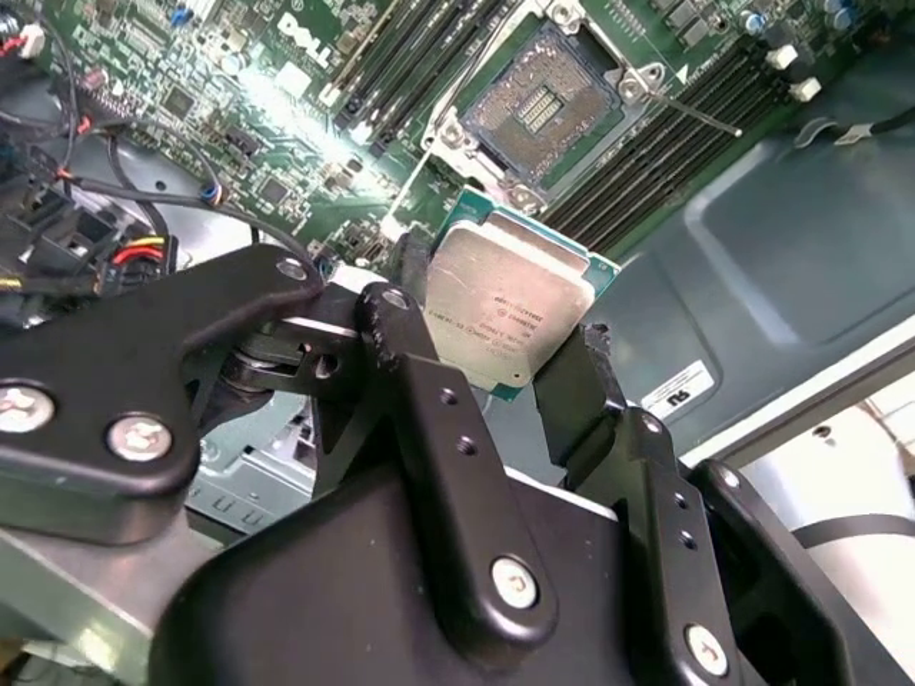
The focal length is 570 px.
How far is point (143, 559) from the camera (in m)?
0.06
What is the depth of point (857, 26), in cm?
24.7
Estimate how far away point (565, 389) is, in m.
0.14
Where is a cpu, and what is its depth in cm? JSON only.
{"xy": [508, 307], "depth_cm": 14.6}
